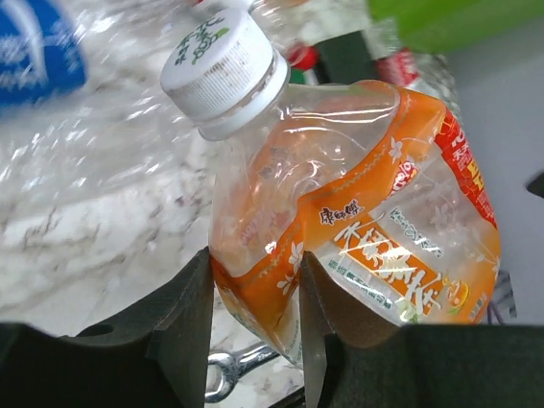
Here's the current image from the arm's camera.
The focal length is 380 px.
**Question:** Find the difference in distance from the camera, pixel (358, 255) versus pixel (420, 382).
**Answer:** Roughly 0.122 m.

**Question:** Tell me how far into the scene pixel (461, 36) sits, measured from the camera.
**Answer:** Roughly 0.593 m.

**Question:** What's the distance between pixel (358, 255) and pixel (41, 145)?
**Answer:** Roughly 0.241 m.

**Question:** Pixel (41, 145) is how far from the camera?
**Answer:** Roughly 0.271 m.

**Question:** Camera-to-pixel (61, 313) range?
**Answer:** Roughly 0.264 m.

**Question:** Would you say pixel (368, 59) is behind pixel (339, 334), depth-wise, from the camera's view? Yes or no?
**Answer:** Yes.

